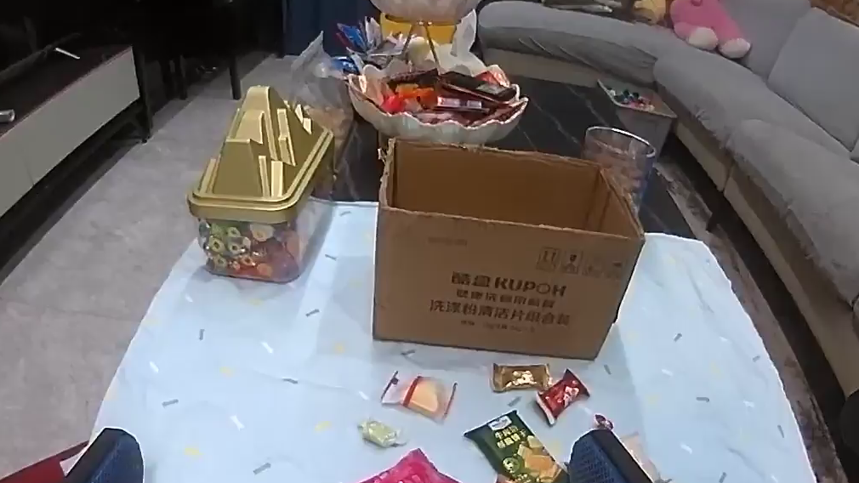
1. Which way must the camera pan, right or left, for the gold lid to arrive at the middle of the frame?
left
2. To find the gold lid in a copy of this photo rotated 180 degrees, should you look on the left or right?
right
